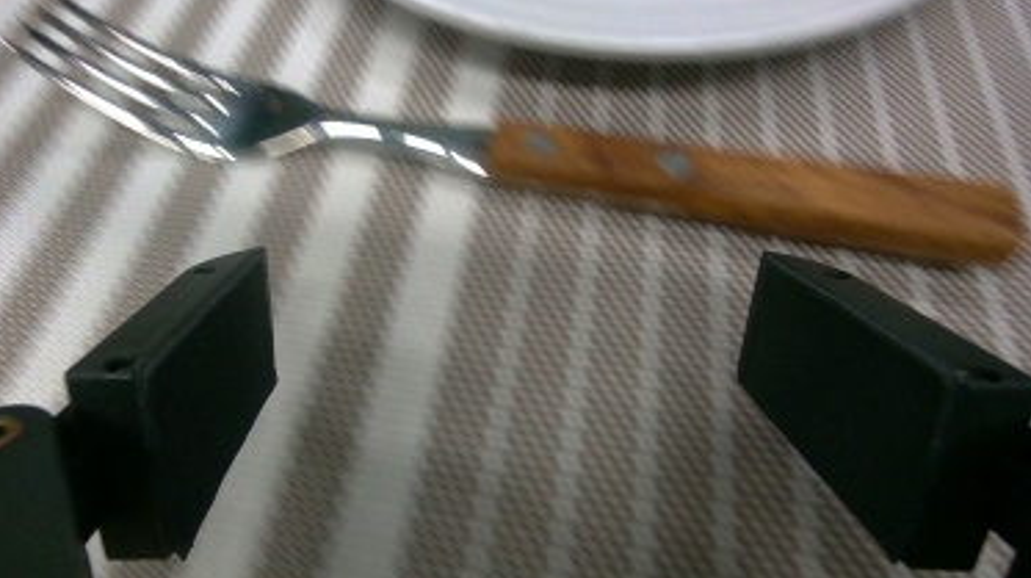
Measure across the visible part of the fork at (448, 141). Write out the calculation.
True size ≈ 22.8 cm
Endpoints: (17, 54), (1006, 254)
Size in the image = sqrt((1006 - 17)^2 + (254 - 54)^2) = 1009 px
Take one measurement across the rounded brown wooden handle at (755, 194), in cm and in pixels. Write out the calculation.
True size ≈ 1.4 cm
Endpoints: (752, 226), (761, 155)
Size in the image = sqrt((761 - 752)^2 + (226 - 155)^2) = 72 px
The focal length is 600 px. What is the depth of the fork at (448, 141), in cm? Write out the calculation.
Distance from the camera = focal length * true size / size in the image = 600 * 22.8 / 1009 = 13.6 cm
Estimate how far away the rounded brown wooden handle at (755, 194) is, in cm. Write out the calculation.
Distance from the camera = focal length * true size / size in the image = 600 * 1.4 / 72 = 11.7 cm
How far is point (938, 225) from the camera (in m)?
0.110
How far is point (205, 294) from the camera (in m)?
0.075
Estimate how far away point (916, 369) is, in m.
0.063
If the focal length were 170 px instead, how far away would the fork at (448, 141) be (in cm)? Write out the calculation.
Distance from the camera = focal length * true size / size in the image = 170 * 22.8 / 1009 = 3.8 cm
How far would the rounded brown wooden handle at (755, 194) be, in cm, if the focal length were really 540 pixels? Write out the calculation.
Distance from the camera = focal length * true size / size in the image = 540 * 1.4 / 72 = 10.5 cm
